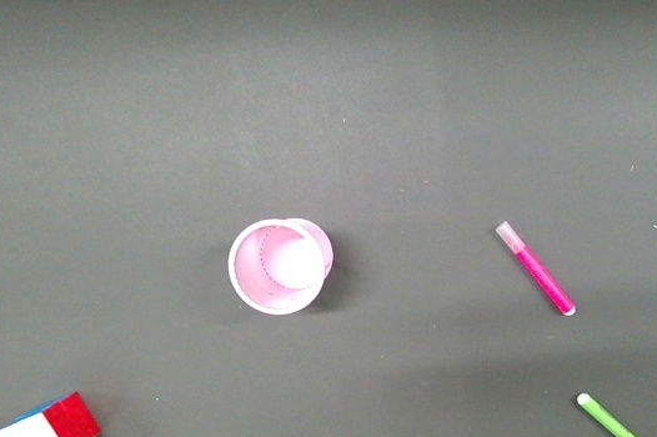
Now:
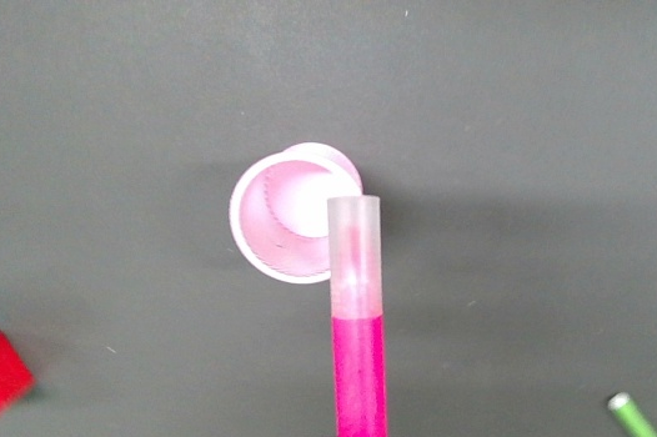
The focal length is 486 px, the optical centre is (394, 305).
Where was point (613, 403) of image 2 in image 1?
[581, 401]
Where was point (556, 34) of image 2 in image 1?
[454, 115]
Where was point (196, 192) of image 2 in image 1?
[212, 267]
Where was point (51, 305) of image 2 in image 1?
[113, 367]
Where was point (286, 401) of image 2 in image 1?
[298, 428]
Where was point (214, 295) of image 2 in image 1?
[232, 344]
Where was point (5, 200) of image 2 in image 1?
[81, 291]
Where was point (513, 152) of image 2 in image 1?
[442, 203]
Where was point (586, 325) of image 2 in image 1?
[535, 331]
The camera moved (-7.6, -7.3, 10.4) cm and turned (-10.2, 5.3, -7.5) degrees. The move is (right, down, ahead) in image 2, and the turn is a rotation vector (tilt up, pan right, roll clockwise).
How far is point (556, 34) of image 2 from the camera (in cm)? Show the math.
In image 1: (454, 115)
Lens distortion: small
With the camera's turn undone = (454, 115) rotated by (10.2, -5.3, 7.5) degrees = (444, 17)
Shift in x = 444 - 556 = -112 px
Pixels from centre = 444 - 394 = 50 px
Depth = (focal length * move right - pixels from centre * move ahead) / shift = (486 * (-7.6) - 50 * 10.4) / (-112) = (-3693.6 - 520) / (-112) = -4213.6 / (-112) = 37.6 cm
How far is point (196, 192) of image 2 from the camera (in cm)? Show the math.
In image 1: (212, 267)
Lens distortion: small
With the camera's turn undone = (212, 267) rotated by (10.2, -5.3, 7.5) degrees = (164, 146)
Shift in y = 146 - 192 = -46 px
Pixels from centre = 146 - 305 = -159 px
Depth = (focal length * move down - pixels from centre * move ahead) / shift = (486 * (-7.3) - (-159) * 10.4) / (-46) = (-3547.8 - (-1653.6)) / (-46) = -1894.2 / (-46) = 41.2 cm
